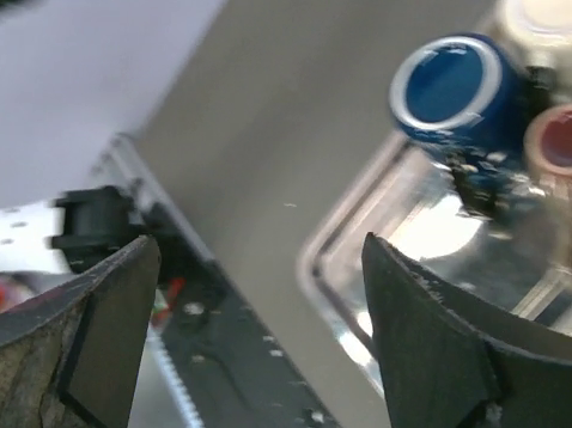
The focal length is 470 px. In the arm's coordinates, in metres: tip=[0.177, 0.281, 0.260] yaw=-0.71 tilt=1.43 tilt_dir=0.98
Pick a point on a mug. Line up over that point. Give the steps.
Mug: pixel (457, 92)
Going straight down, the gripper lands at: (497, 351)
Error right in the image: about 0.034 m, ignoring height (the point only appears left of the landing spot because of the viewpoint)
Error up in the image: about 0.148 m
Image right, in the arm's axes = (cos(yaw), sin(yaw)) = (cos(-0.71), sin(-0.71)) = (0.758, -0.652)
Image up, in the arm's axes = (-sin(yaw), cos(yaw)) = (0.652, 0.758)
Move = error right * image right + error up * image up = 0.034 * (0.758, -0.652) + 0.148 * (0.652, 0.758) = (0.122, 0.090) m
Goal = tip + move = (0.177, 0.281) + (0.122, 0.090) = (0.299, 0.371) m
Length of the move = sqrt(0.122^2 + 0.090^2) = 0.152 m
Lined up before the move (within 0.02 m)? 0.152 >= 0.02, so no
